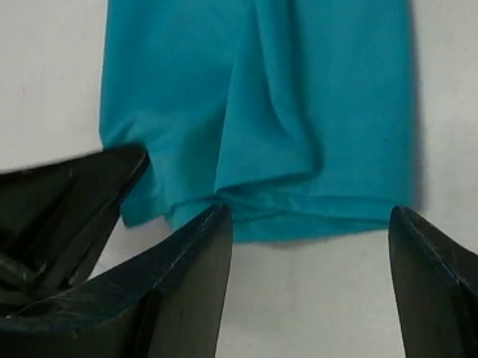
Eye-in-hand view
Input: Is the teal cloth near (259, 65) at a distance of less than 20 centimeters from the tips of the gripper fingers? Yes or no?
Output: yes
